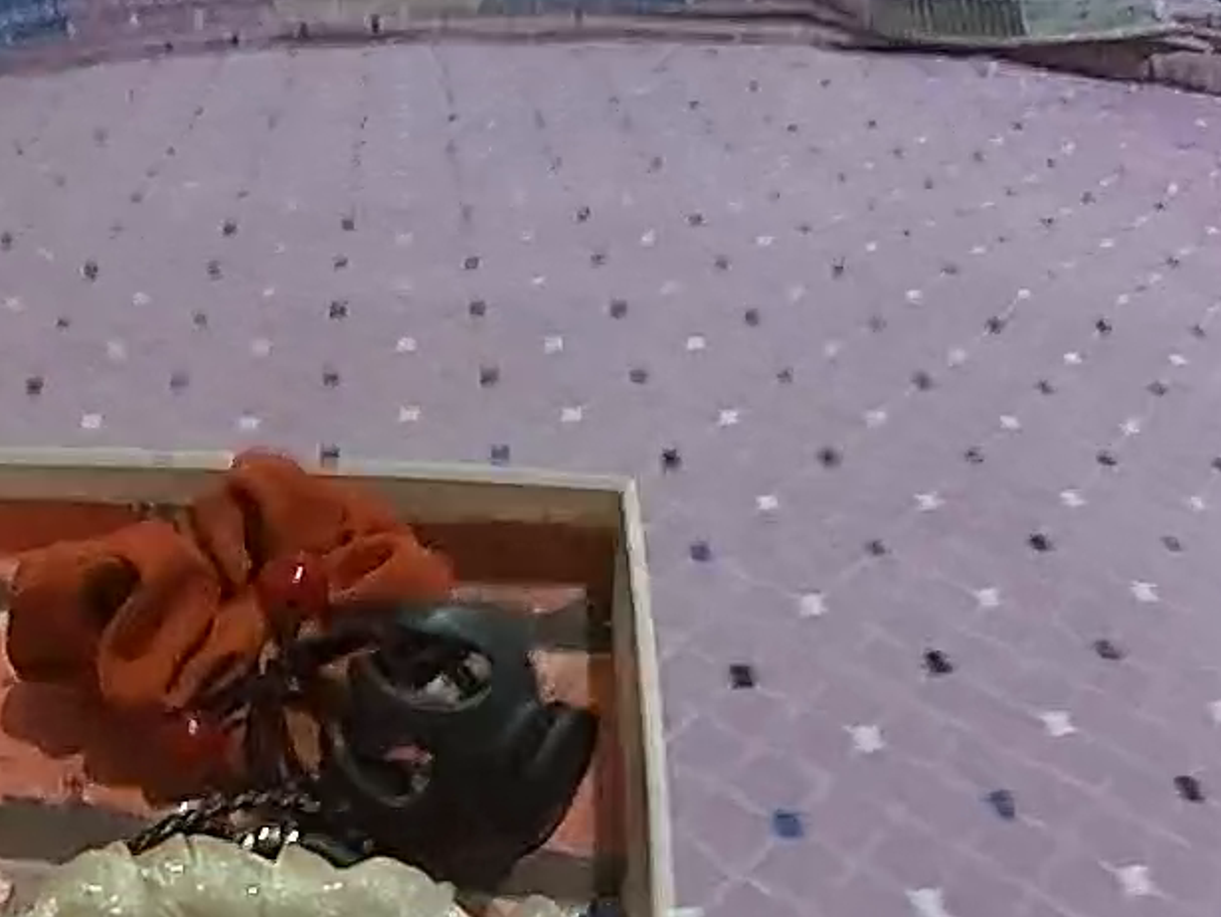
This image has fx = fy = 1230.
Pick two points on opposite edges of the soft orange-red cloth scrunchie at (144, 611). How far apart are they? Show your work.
Actual span ≈ 9.4 cm
Opposite edges: (12, 669), (384, 507)
Apparent span = sqrt((384 - 12)^2 + (669 - 507)^2) = 406 px
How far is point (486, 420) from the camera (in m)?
0.398
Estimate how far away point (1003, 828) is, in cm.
25.7
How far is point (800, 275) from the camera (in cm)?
49.5
